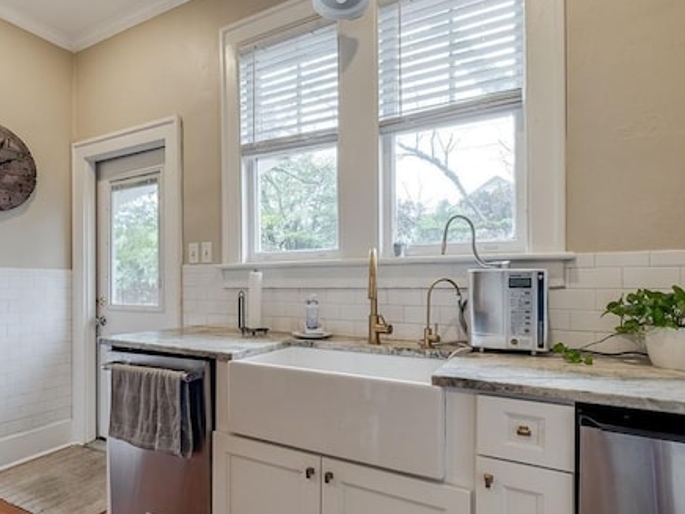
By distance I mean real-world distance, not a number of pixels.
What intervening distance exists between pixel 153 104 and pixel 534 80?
2180 millimetres

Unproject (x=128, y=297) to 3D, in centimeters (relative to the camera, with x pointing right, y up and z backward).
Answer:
(-150, -28, -292)

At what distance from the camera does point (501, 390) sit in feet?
3.91

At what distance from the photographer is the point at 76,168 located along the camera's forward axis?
3.02m

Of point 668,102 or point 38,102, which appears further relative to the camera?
point 38,102

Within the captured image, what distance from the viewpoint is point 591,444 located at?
3.59ft

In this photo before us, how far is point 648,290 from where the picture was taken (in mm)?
1581

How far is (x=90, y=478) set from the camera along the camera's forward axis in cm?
237

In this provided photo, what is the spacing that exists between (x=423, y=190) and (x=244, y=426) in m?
1.29

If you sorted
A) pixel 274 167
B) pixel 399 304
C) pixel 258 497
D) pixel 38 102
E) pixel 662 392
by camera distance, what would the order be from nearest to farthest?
pixel 662 392, pixel 258 497, pixel 399 304, pixel 274 167, pixel 38 102

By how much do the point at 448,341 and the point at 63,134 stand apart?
9.70 ft

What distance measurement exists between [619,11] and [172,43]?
231 cm

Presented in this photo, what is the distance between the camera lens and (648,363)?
151cm

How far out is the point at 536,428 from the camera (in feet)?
3.84

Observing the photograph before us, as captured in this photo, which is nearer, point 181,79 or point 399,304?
point 399,304

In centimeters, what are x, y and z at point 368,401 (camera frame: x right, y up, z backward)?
(7, -44, -133)

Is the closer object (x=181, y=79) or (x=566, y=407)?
(x=566, y=407)

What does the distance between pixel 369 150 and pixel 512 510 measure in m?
1.53

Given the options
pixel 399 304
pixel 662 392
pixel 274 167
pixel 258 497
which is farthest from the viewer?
pixel 274 167

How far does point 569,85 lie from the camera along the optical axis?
1816mm

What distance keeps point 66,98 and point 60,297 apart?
1442mm

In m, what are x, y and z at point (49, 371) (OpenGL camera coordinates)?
(-2.03, -0.79, -2.82)

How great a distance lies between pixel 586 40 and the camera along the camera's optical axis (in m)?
1.80
